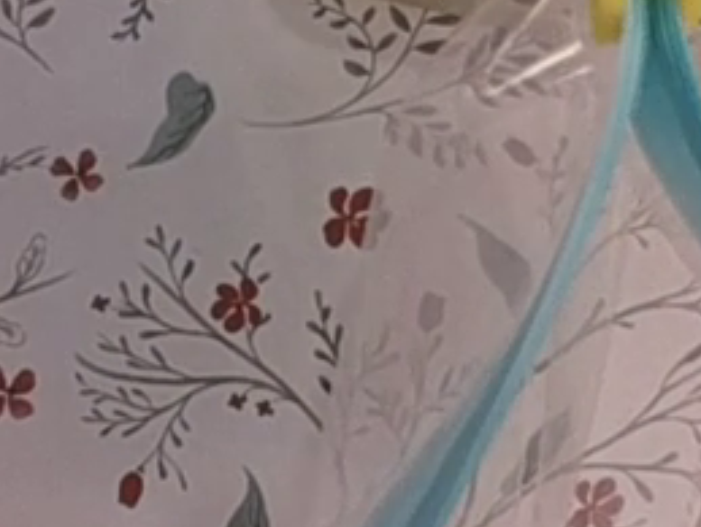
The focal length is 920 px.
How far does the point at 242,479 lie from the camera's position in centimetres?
21.0

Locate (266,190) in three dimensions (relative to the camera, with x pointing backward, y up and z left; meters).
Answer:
(-0.223, 0.018, 0.020)

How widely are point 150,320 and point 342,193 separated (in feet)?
0.184

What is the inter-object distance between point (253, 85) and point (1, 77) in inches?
2.50

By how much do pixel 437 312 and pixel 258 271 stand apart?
44 millimetres

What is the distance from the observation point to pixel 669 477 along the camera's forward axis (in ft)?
0.741

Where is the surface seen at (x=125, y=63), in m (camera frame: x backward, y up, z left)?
(-0.221, 0.049, 0.056)

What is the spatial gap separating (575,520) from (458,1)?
0.135 meters

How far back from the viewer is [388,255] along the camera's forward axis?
22.5 centimetres

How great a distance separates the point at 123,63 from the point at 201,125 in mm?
26

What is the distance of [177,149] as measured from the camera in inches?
8.67

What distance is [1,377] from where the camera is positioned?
7.98 inches

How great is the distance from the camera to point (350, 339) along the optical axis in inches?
8.68

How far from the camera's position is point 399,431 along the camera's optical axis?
216mm

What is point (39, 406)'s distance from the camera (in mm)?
203

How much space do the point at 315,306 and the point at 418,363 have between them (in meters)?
0.028

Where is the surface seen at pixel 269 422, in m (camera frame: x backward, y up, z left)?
(-0.213, -0.037, 0.019)

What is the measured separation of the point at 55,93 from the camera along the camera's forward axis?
0.216 m
